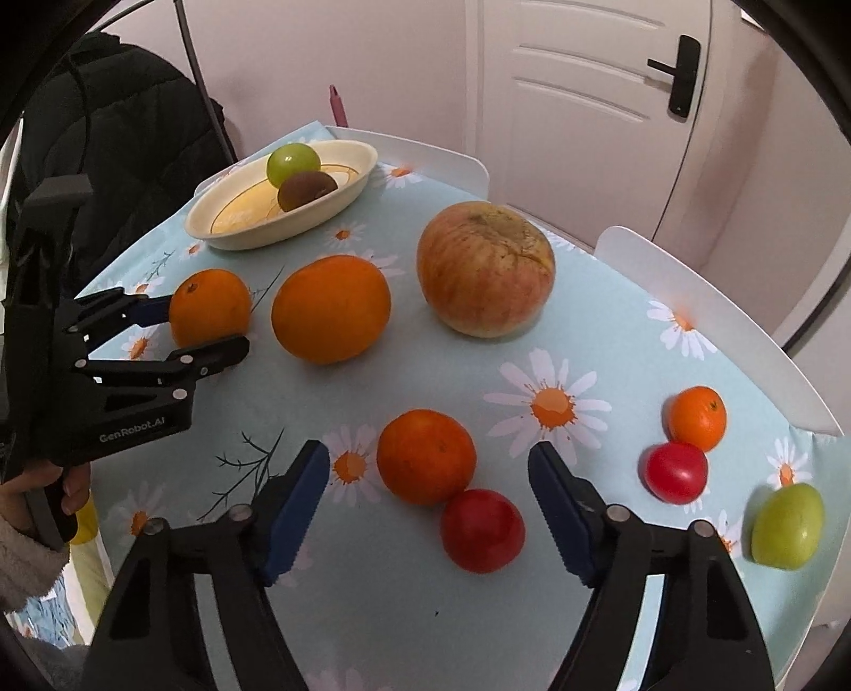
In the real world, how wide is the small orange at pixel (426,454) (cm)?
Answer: 3.7 centimeters, roughly.
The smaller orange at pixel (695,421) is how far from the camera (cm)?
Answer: It's about 11.6 centimeters away.
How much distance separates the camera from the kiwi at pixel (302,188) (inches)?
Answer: Close to 8.7 inches.
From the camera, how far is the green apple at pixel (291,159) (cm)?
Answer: It's 24.7 centimeters away.
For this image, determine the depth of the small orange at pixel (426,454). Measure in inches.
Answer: Approximately 4.4 inches.
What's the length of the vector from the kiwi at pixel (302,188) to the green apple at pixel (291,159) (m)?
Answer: I'd say 0.066 meters.
